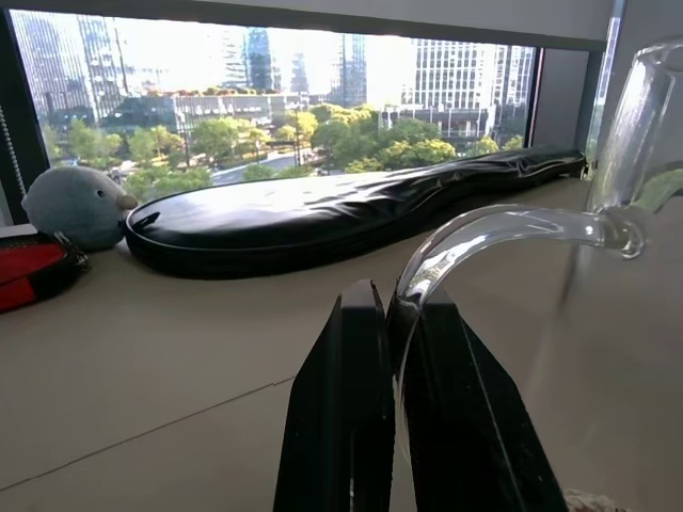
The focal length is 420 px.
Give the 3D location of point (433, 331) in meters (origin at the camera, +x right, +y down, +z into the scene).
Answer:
(0.015, 0.013, 0.072)

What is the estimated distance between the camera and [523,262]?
22.5 cm

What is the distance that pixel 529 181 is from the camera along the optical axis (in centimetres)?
48.2

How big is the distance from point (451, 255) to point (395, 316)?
0.057 ft

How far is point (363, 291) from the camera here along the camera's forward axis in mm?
84

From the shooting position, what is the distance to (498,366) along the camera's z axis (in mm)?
69

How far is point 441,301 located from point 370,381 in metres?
0.024

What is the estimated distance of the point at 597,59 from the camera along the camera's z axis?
111.6cm

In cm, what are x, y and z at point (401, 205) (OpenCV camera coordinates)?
(4.7, -4.1, 33.9)

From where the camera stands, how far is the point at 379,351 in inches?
2.70

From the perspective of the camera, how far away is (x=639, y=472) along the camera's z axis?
0.115m

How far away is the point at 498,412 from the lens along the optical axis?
0.201ft

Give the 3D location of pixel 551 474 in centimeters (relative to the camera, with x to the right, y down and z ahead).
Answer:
(2.8, 2.9, 5.6)

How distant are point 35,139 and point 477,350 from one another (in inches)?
26.68

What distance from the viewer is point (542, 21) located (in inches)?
33.46
